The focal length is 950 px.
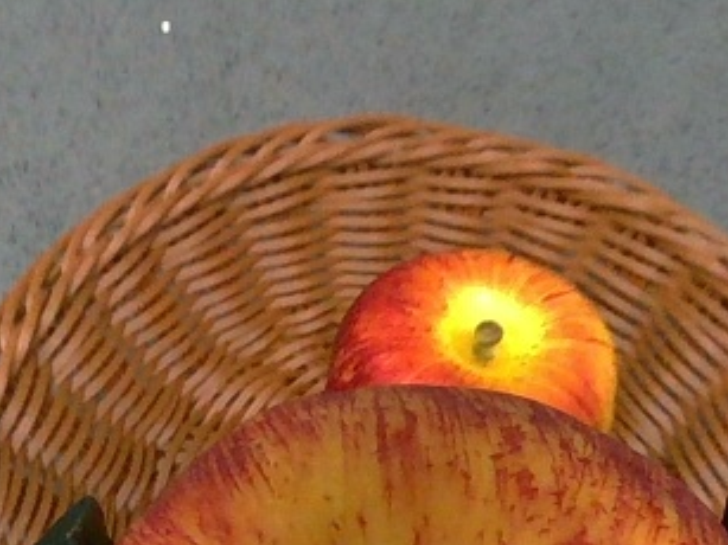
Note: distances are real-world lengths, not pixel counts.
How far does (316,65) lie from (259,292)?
0.130 meters

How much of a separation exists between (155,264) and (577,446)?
0.628ft

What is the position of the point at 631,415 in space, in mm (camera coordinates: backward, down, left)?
(-283, 43, -79)

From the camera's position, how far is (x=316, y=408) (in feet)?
0.265

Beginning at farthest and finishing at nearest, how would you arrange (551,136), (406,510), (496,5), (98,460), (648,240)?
(496,5)
(551,136)
(648,240)
(98,460)
(406,510)

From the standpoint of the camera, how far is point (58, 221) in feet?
1.047

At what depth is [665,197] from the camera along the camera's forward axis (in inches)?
10.68

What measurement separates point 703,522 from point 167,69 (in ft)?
1.047

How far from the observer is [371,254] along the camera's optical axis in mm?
287

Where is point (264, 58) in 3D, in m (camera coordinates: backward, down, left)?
(-0.374, -0.084, 0.039)

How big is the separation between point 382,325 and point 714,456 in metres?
0.109

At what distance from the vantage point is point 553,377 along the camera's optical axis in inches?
8.60

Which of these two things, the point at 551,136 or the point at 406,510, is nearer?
the point at 406,510

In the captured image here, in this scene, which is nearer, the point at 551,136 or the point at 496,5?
the point at 551,136

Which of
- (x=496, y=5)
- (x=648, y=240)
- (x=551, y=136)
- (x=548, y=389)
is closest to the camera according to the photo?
(x=548, y=389)

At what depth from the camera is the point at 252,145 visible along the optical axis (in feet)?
0.867

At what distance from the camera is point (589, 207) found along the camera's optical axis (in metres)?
0.273

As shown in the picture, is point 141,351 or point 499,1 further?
point 499,1

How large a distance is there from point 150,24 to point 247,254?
0.150m

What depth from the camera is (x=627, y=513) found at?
7.5 cm

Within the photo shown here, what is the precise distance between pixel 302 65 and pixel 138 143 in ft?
0.244

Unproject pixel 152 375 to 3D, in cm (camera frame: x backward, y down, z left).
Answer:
(-26.5, 2.9, 6.0)

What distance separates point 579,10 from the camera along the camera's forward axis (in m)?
0.415
